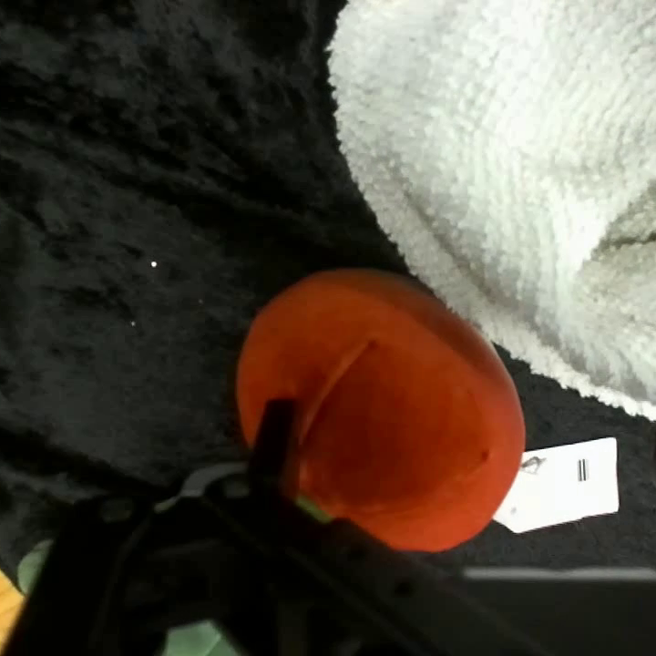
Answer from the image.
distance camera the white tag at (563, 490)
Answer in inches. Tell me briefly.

The depth of the white tag at (563, 490) is 9.6 in.

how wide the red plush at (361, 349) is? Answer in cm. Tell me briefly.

Width-wise, the red plush at (361, 349) comes in at 8.0 cm.

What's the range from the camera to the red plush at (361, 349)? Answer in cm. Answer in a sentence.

From the viewpoint of this photo, the red plush at (361, 349) is 16.1 cm away.

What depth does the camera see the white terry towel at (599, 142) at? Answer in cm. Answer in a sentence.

The distance from the camera to the white terry towel at (599, 142) is 16.1 cm.

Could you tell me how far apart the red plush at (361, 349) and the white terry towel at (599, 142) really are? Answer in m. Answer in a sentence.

Measured in 3D, the distance from the red plush at (361, 349) to the white terry towel at (599, 142) is 0.076 m.

